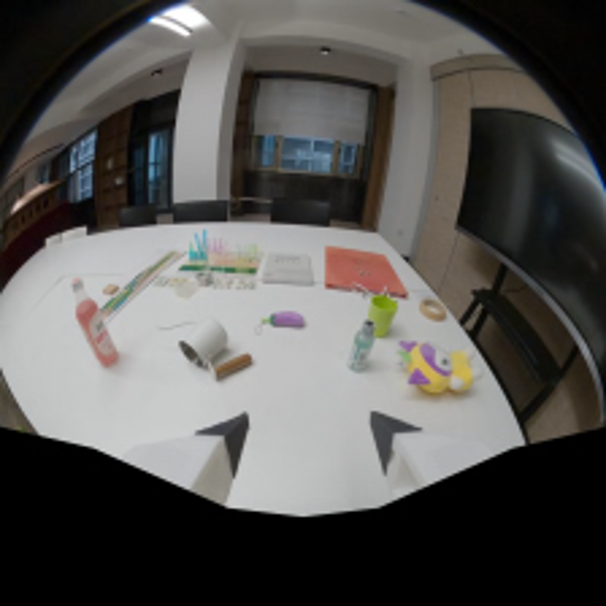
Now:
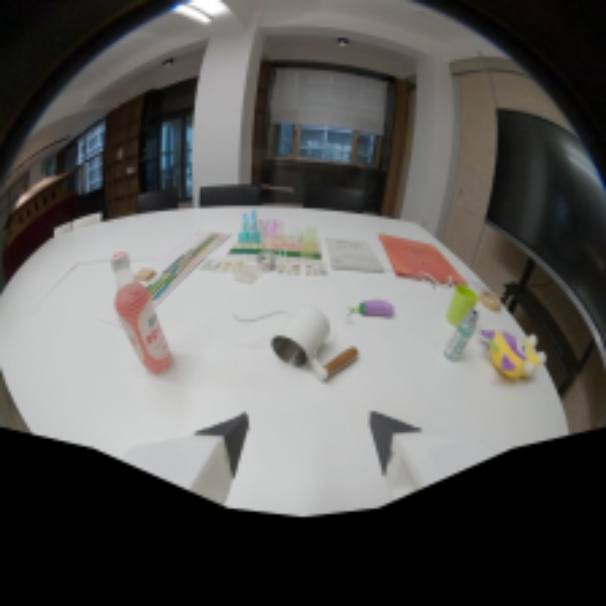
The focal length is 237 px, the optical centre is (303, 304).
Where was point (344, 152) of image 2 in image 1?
[325, 163]
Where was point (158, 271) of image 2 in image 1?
[120, 287]
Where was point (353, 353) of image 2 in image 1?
[246, 358]
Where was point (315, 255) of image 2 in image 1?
[250, 270]
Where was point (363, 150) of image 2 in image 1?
[346, 160]
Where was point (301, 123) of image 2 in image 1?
[283, 134]
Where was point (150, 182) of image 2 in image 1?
[137, 193]
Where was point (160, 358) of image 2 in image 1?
[107, 355]
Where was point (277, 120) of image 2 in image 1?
[260, 131]
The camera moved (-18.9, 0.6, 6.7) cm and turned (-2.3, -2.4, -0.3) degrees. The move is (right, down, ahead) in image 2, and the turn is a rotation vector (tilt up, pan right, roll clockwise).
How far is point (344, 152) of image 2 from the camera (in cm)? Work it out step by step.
Same point in image 1: (325, 163)
Lens distortion: too large to triangulate
Depth ≈ 391.2 cm
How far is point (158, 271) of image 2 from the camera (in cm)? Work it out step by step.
Same point in image 1: (120, 287)
Lens distortion: too large to triangulate
Depth ≈ 63.2 cm
